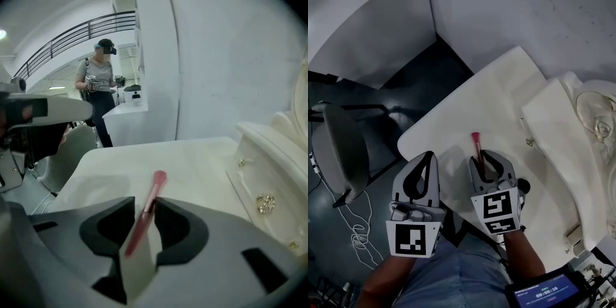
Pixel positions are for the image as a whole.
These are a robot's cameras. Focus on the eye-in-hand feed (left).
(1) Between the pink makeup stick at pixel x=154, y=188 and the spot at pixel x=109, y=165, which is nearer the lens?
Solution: pink makeup stick at pixel x=154, y=188
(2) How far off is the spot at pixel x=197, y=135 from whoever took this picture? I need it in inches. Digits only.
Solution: 18.9
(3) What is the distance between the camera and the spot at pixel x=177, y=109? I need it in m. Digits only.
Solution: 0.655
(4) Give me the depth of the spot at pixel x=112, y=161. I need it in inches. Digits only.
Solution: 6.3
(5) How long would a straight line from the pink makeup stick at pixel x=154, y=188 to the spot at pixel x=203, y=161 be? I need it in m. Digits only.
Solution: 0.108
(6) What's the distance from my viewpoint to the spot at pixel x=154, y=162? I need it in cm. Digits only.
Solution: 16.1
